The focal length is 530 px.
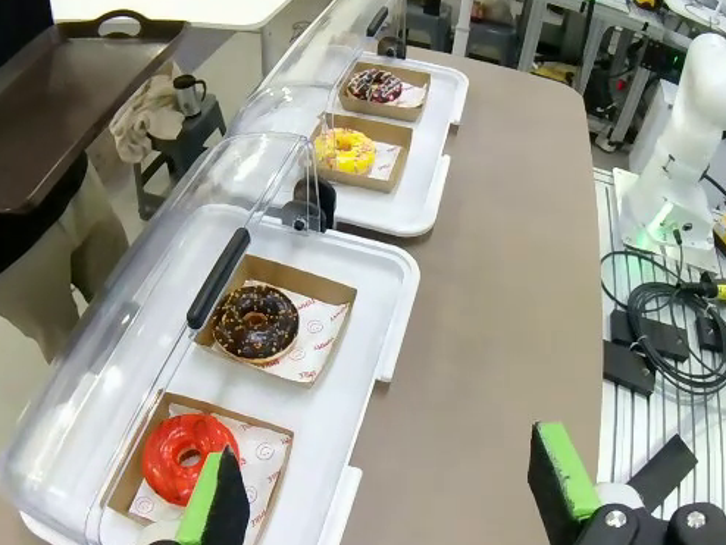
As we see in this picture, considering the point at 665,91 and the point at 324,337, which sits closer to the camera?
the point at 324,337

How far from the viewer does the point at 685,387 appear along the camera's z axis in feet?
2.344

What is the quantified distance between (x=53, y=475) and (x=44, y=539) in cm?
16.4

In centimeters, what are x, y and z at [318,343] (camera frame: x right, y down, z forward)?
(-4.8, 7.6, 56.8)

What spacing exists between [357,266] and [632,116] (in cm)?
228.2

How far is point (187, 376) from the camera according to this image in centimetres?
53.2

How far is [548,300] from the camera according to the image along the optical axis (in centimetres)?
64.7

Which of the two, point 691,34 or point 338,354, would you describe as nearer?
point 338,354

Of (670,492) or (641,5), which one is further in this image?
(641,5)

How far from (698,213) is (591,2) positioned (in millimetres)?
1442

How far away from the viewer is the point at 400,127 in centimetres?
79.0

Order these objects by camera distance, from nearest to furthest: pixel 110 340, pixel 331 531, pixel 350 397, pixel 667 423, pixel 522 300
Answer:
pixel 110 340 → pixel 331 531 → pixel 350 397 → pixel 522 300 → pixel 667 423

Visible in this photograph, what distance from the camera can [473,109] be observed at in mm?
908

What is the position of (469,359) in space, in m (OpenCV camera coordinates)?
(0.120, 0.096, 0.584)

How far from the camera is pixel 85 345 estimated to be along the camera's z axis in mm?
371

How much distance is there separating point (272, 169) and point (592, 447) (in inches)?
17.35

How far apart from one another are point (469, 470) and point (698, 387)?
476mm

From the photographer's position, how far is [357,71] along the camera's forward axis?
91.3cm

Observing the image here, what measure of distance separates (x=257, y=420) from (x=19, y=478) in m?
0.236

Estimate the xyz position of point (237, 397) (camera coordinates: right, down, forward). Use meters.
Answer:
(-0.127, 0.127, 0.521)

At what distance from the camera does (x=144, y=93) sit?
1.580 meters

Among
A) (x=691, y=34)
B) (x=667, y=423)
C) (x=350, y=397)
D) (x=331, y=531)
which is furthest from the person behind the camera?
(x=691, y=34)

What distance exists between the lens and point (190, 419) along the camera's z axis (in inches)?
18.52
